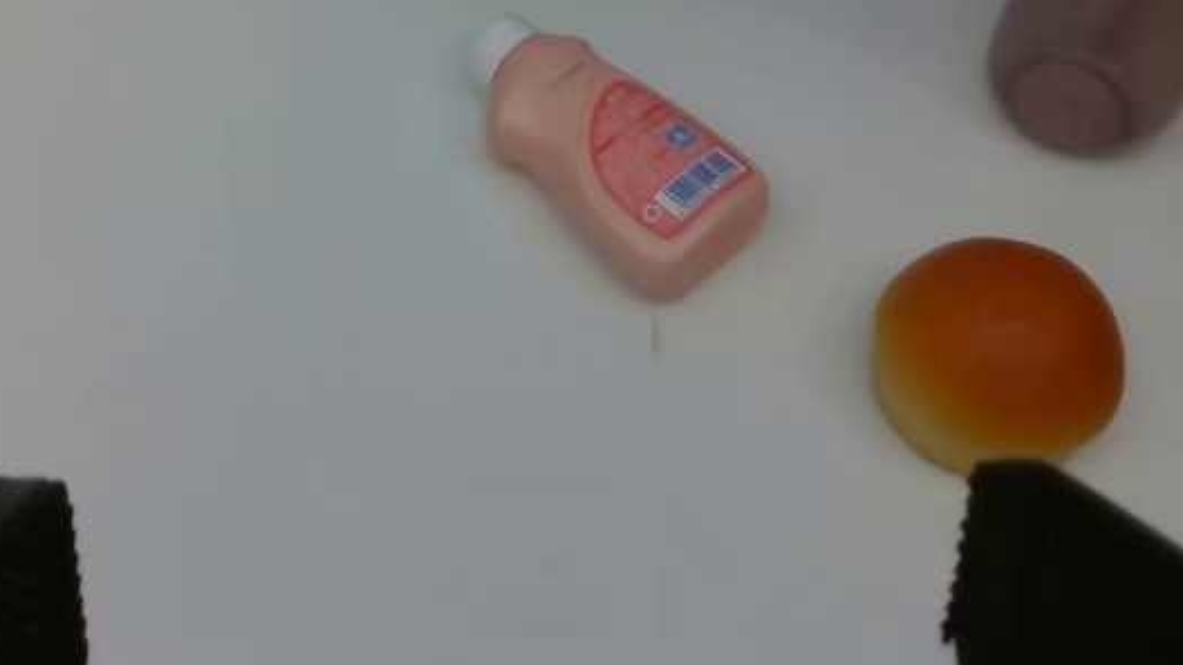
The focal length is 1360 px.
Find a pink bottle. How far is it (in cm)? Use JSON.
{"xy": [639, 173], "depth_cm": 41.2}
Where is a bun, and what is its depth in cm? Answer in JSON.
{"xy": [998, 339], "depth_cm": 36.4}
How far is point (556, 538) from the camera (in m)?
0.38
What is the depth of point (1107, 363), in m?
0.36
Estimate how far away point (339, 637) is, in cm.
36.3
